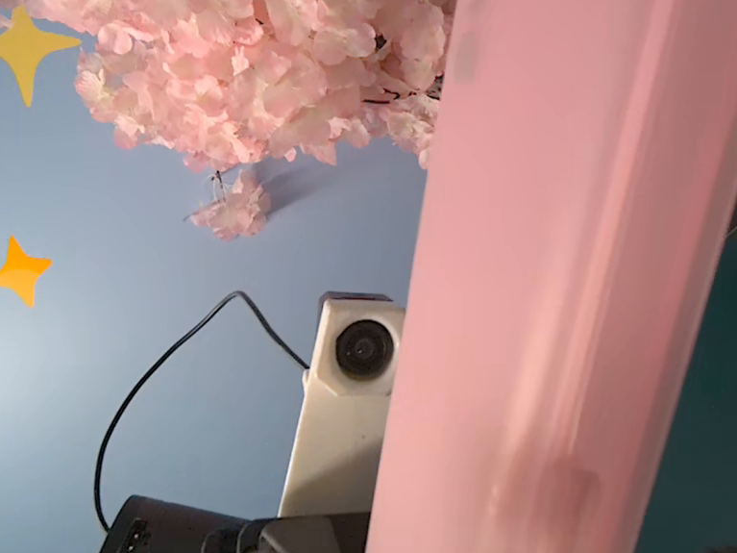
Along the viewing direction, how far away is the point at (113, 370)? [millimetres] Approximately 737 millimeters.
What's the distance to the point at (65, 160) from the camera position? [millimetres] Approximately 713 millimeters.
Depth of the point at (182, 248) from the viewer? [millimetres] Approximately 724 millimeters.
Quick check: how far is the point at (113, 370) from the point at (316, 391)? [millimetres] Approximately 555 millimeters.
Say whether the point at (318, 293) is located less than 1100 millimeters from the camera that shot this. Yes.
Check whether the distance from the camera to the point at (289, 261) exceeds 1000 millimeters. No.
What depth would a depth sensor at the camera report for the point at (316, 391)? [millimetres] Approximately 239 millimeters.
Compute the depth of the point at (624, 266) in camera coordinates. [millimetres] Approximately 83 millimeters.
